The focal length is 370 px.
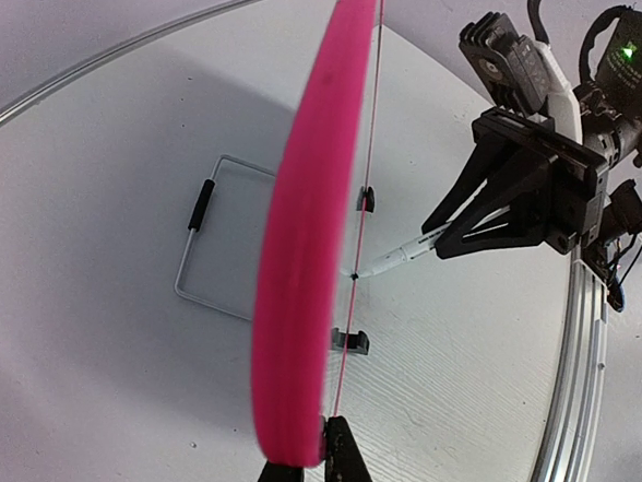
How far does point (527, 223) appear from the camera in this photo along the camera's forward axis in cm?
21.1

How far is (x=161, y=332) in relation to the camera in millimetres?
270

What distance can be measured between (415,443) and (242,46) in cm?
53.6

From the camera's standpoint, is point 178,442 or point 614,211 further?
point 614,211

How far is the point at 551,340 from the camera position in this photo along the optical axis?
421mm

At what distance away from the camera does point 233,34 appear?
0.487 m

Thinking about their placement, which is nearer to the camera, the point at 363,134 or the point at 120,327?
the point at 120,327

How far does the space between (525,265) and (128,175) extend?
0.505 metres

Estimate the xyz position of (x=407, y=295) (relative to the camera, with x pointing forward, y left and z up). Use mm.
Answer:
(372, -89, -56)

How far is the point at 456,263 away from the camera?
41.8 cm

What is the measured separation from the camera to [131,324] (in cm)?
26.3

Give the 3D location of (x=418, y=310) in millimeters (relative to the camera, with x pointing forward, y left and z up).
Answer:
(367, -100, -71)

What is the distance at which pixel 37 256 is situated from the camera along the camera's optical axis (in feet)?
0.835

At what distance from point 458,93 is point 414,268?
426mm

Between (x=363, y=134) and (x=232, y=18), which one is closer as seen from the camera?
(x=363, y=134)

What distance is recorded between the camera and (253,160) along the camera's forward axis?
0.383m

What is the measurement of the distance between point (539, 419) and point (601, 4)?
0.708 metres
